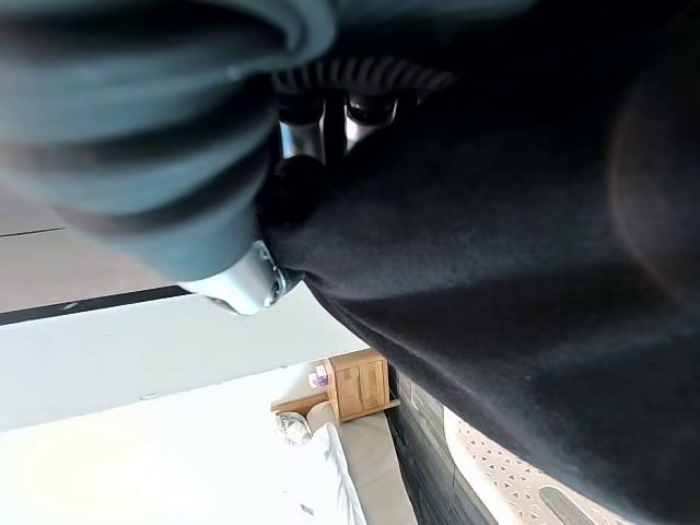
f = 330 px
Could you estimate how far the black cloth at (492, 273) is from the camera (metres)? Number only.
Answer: 0.064
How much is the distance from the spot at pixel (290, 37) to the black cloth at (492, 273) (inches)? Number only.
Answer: 2.1
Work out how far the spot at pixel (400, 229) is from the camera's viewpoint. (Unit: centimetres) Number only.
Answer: 6.7
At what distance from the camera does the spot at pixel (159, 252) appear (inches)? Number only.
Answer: 2.6
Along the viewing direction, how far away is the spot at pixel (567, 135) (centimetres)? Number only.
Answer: 5.4
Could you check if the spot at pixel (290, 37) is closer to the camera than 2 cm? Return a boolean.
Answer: false
